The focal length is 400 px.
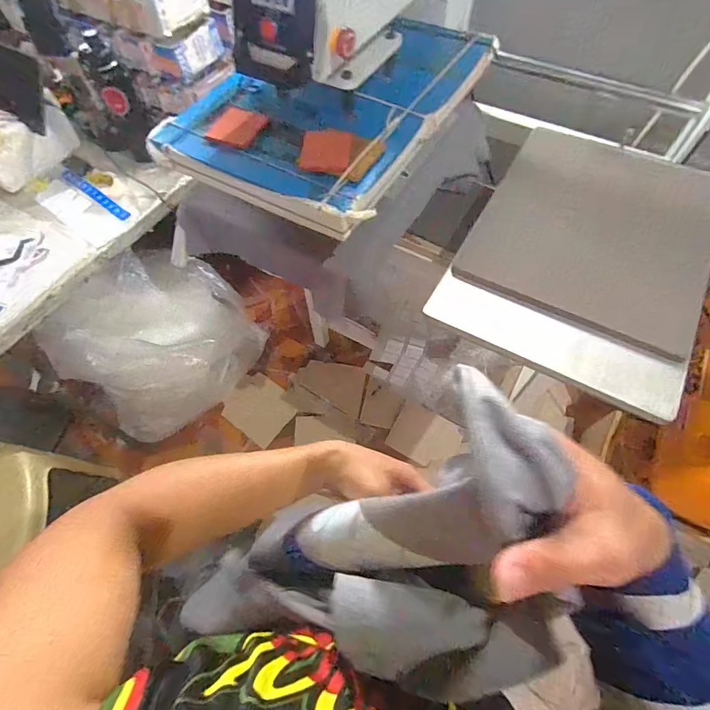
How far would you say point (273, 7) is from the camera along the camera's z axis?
567 millimetres

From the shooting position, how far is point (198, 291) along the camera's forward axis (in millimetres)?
1228

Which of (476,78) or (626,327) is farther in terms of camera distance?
(476,78)

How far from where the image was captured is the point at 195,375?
1269 millimetres

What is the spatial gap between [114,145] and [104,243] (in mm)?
340

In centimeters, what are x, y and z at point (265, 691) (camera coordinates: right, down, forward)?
(-4.8, 17.9, 21.2)

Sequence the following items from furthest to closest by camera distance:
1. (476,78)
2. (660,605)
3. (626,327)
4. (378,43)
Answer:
(476,78) → (378,43) → (626,327) → (660,605)

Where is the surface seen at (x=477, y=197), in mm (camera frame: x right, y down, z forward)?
(282, -364, 922)

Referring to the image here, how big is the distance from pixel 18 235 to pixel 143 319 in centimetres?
34.4

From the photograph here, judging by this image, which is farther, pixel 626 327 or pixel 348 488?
pixel 626 327

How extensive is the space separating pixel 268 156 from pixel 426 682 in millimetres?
720

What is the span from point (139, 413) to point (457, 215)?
114.9cm

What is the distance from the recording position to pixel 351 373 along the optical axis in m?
1.62

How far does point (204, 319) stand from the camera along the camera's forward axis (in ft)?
4.06

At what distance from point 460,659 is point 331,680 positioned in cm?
7.9

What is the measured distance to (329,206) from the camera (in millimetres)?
600

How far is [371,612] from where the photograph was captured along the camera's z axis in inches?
10.10

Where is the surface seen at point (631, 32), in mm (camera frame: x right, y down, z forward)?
(642, -748, 926)

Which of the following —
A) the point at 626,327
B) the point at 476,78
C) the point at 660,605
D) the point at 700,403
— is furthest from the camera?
the point at 700,403

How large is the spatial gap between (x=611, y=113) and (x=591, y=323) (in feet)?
2.40

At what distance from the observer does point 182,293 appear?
121.9 centimetres

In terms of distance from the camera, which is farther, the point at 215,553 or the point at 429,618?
the point at 215,553

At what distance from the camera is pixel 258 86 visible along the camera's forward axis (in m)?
0.78
